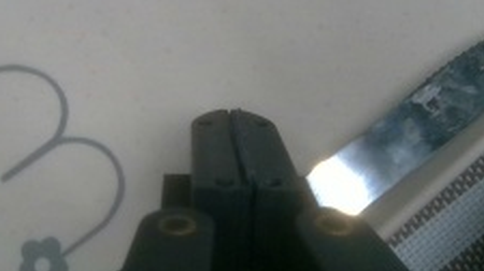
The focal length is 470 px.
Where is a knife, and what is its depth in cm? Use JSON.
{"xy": [349, 177], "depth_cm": 11.0}
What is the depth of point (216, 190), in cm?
7.5
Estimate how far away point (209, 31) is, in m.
0.115
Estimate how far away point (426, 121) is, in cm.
11.3
